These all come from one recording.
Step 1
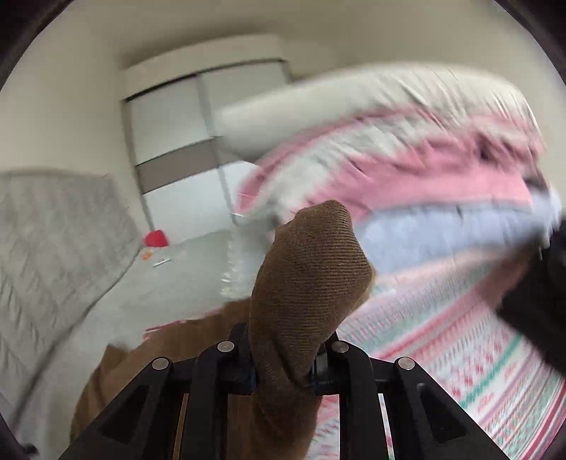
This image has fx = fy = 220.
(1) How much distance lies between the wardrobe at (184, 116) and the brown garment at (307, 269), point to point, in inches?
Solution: They're about 84.5 in apart.
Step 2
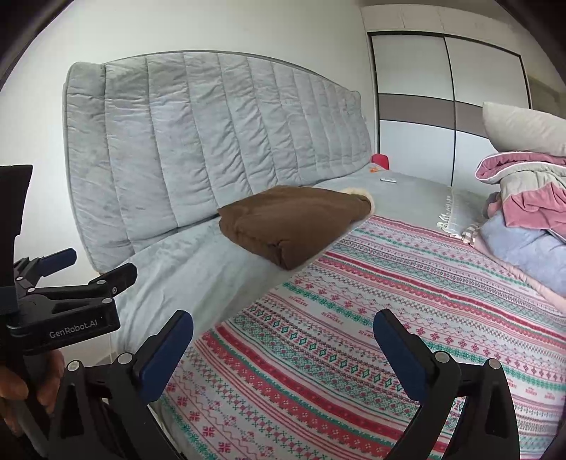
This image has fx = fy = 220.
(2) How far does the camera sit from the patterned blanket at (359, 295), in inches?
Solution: Around 15.8 in.
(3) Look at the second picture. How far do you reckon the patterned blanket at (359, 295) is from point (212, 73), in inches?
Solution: I get 33.2 in.
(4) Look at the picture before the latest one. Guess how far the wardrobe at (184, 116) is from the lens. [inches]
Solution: 61.8 in from the camera.
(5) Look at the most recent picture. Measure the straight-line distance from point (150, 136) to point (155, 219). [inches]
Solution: Roughly 10.0 in in a straight line.
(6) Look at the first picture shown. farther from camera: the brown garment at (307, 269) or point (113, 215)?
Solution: point (113, 215)
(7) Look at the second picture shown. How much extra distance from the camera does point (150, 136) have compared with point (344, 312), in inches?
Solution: Around 5.1 in deeper.
